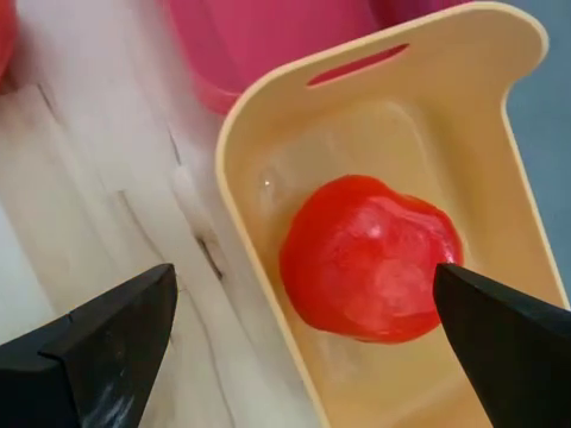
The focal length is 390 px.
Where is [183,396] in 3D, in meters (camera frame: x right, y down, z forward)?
(-0.053, 0.096, 0.198)

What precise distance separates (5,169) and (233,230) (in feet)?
0.372

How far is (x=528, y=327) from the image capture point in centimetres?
7.3

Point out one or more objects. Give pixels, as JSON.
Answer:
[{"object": "orange-yellow bin", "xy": [527, 178]}]

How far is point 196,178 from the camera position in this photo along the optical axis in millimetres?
199

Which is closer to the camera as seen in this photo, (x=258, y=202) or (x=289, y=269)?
(x=289, y=269)

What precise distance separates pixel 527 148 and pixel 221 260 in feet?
4.469

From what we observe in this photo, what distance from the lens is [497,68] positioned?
0.170 metres

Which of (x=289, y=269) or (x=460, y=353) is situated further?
(x=289, y=269)

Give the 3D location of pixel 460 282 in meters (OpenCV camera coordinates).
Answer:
(0.042, 0.016, 0.094)

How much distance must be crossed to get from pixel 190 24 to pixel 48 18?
6.8 centimetres

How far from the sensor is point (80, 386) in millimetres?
60

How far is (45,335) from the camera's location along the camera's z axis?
0.063 metres

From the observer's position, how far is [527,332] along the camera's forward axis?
7.3cm

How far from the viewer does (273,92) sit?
137 millimetres

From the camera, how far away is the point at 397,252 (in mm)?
161

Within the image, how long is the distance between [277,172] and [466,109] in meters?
0.101
